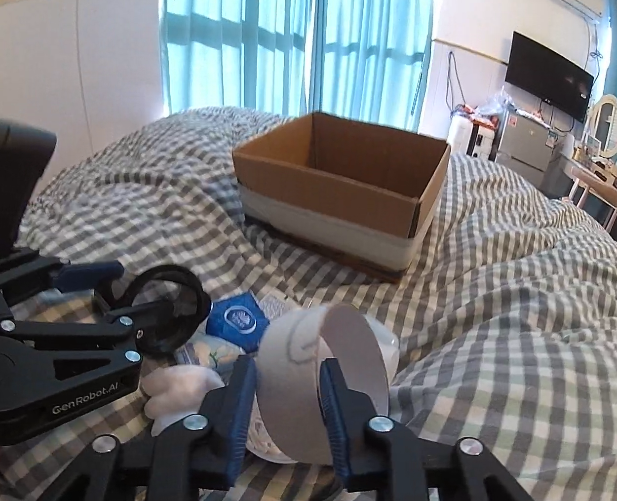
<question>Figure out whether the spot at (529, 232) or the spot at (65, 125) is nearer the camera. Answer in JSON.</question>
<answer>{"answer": "spot at (529, 232)"}</answer>
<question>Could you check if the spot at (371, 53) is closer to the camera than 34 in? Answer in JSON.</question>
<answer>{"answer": false}</answer>
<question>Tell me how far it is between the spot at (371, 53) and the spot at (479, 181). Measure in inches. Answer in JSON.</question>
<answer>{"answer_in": 81.4}</answer>
